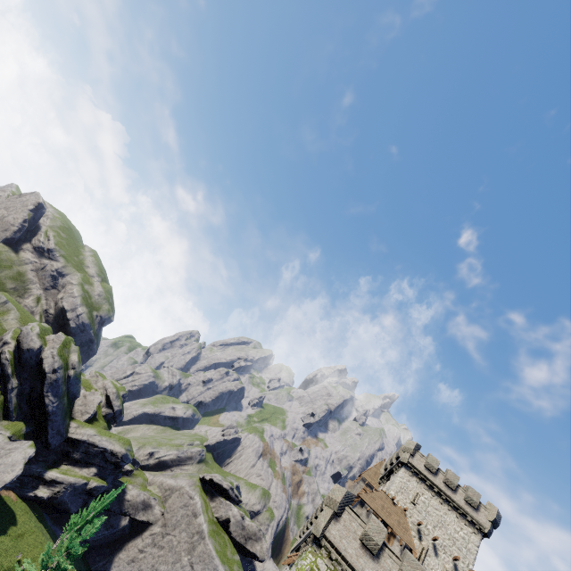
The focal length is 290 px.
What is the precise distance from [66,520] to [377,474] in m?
52.5

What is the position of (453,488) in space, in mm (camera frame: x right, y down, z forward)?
(20525, 24772, 34844)

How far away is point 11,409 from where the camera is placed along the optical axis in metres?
40.7

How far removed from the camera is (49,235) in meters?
69.1

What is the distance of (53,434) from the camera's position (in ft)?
141

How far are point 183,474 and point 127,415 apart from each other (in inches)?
1083

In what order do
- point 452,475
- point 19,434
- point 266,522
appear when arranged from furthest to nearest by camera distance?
point 266,522, point 19,434, point 452,475

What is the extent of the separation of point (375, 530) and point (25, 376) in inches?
1978

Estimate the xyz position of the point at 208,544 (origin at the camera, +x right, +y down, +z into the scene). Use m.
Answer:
(-13.03, 43.77, 48.22)

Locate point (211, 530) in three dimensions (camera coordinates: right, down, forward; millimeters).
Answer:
(-13357, 43909, 51188)

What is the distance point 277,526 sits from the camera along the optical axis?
238 ft

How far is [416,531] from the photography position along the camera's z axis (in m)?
32.1

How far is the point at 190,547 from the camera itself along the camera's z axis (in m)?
48.1

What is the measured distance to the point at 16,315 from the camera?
52.0m

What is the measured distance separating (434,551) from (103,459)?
4843cm

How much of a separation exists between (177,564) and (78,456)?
2374 centimetres

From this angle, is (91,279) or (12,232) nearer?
(12,232)

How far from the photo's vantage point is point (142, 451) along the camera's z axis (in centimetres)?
6359

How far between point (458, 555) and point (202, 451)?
59.3 m

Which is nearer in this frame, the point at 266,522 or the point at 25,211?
the point at 25,211

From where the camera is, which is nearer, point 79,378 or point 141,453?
point 79,378

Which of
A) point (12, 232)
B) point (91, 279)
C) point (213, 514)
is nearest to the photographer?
point (213, 514)

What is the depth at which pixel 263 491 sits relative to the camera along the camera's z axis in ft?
240
